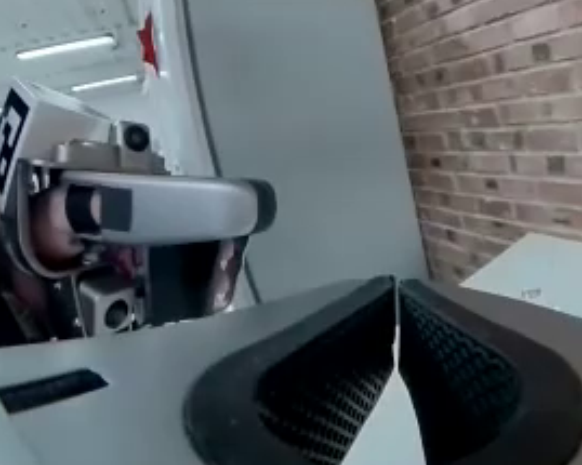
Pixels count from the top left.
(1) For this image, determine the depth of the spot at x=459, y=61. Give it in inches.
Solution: From the viewpoint of this photo, the spot at x=459, y=61 is 24.4 inches away.
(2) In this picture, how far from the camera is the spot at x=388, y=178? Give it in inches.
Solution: Looking through the camera, the spot at x=388, y=178 is about 34.1 inches away.
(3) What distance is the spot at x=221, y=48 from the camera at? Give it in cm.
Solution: Measured from the camera, the spot at x=221, y=48 is 63.9 centimeters away.
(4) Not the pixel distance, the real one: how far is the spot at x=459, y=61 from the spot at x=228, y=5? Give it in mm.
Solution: The segment joining the spot at x=459, y=61 and the spot at x=228, y=5 has a length of 558 millimeters.
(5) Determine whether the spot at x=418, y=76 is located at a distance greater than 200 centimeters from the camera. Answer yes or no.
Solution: no
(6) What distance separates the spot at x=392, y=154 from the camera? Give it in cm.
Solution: Seen from the camera, the spot at x=392, y=154 lies at a depth of 85.5 centimeters.
